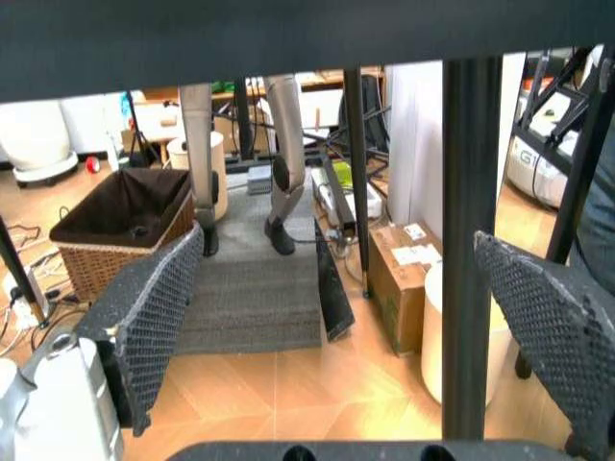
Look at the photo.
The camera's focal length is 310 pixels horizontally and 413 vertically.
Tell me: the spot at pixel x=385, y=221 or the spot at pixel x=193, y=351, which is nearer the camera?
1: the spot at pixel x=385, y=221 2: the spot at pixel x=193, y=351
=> 2
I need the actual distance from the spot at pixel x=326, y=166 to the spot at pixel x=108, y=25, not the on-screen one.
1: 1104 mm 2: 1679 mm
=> 2
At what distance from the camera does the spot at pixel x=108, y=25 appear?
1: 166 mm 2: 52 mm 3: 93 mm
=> 1
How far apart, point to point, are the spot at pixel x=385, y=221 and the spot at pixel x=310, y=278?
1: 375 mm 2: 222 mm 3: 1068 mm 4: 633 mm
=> 4
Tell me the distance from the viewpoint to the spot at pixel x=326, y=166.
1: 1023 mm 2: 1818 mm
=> 2
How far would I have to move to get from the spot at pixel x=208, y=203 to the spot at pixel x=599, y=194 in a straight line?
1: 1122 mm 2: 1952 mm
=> 1
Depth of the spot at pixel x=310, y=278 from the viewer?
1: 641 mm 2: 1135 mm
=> 2
